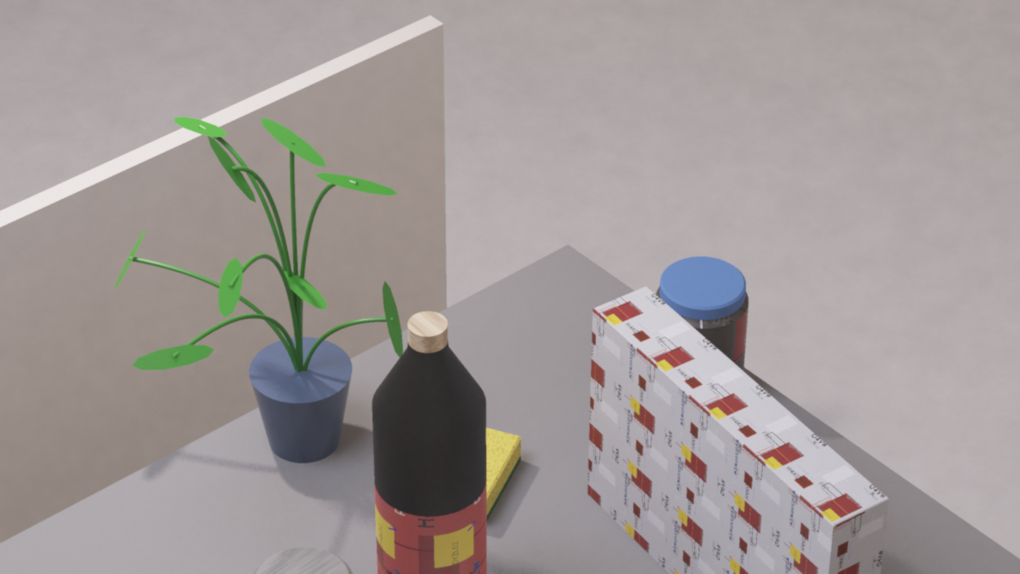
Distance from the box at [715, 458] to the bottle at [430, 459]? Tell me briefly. Approximately 0.8 feet.
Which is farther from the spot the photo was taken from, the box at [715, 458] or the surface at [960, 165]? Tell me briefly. the surface at [960, 165]
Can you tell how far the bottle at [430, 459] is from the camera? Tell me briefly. 7.0 feet.
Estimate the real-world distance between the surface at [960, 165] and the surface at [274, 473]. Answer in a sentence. It comes to 5.6 feet.
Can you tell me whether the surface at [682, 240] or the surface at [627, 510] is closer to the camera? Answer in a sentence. The surface at [627, 510] is in front.
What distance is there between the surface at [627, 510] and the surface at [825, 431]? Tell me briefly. About 0.7 feet, straight-line.
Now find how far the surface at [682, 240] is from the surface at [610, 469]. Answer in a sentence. I get 4.7 feet.
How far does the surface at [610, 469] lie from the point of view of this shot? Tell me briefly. 7.8 feet.
